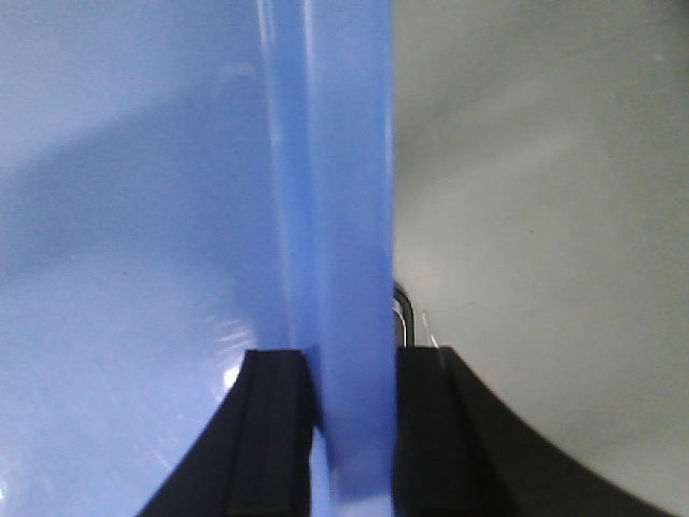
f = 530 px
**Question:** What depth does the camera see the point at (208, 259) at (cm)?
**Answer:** Estimated at 15 centimeters.

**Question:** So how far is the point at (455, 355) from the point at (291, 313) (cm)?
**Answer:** My estimate is 7 centimeters.

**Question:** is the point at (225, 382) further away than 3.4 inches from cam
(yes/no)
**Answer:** Yes.

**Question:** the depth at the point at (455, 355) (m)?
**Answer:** Roughly 0.10 meters from the viewpoint.

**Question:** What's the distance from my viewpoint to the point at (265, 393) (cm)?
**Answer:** Estimated at 9 centimeters.

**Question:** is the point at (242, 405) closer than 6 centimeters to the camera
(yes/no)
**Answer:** No.

